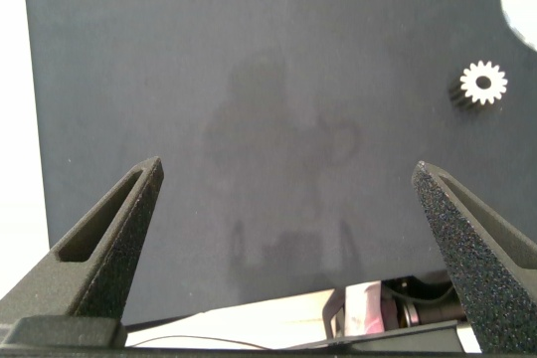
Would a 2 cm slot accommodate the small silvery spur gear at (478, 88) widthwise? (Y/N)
N
